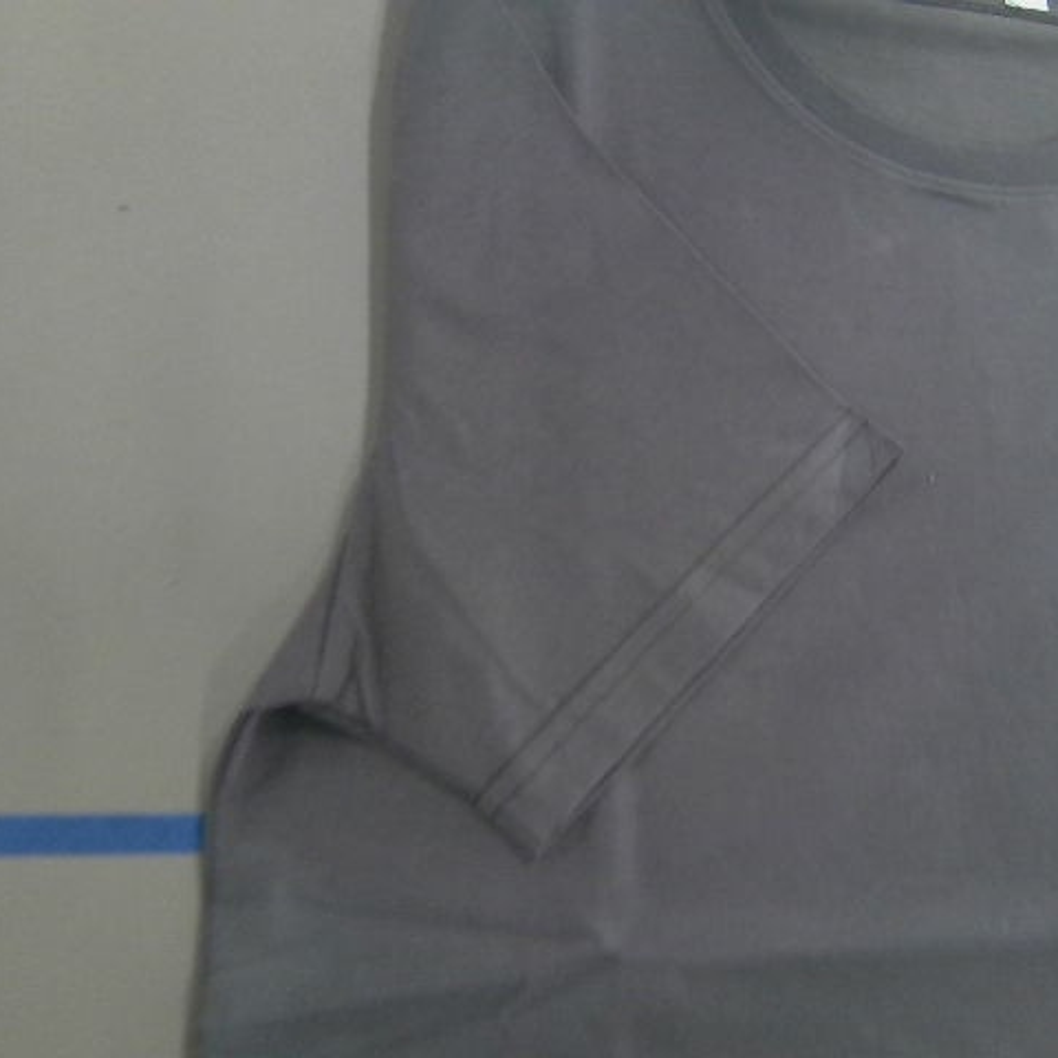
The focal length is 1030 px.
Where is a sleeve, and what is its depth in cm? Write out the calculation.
Position in the image: (609, 463)
Opposite edges: (269, 674), (669, 221)
Span in pixels = sqrt((669 - 269)^2 + (674 - 221)^2) = 604 px
Physical span: about 19.0 cm
Depth = focal length * physical span / span in pixels = 1030 * 19.0 / 604 = 32.4 cm
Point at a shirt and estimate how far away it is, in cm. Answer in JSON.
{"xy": [779, 673], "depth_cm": 30.5}
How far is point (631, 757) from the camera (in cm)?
29.0
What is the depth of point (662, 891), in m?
0.282
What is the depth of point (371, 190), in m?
0.317
